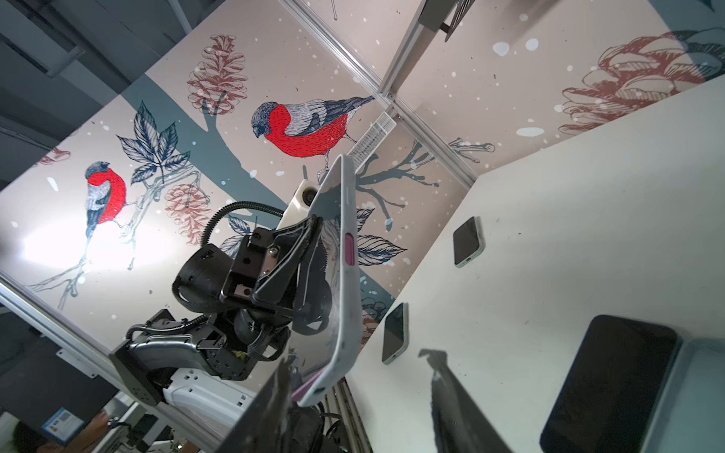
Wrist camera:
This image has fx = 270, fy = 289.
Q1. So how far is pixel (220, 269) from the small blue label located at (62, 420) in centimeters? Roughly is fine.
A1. 84

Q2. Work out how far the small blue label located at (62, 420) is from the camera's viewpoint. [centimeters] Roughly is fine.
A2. 70

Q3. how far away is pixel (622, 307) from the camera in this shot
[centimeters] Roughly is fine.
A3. 29

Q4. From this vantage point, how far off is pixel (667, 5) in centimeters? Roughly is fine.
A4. 38

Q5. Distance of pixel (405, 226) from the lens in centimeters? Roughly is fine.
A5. 89

